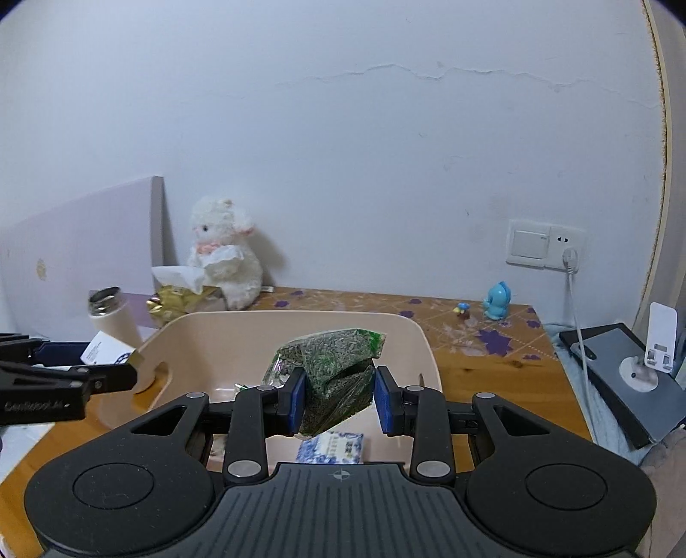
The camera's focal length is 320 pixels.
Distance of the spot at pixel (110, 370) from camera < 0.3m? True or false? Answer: true
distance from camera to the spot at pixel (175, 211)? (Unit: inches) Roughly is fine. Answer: 27in, roughly.
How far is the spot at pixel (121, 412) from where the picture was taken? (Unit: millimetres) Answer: Around 338mm.
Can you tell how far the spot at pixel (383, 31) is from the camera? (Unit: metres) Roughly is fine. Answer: The camera is 0.43m from the spot at pixel (383, 31).
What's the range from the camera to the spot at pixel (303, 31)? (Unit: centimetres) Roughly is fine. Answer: Roughly 45cm.
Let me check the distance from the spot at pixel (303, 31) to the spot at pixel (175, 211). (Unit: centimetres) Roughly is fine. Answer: roughly 51cm
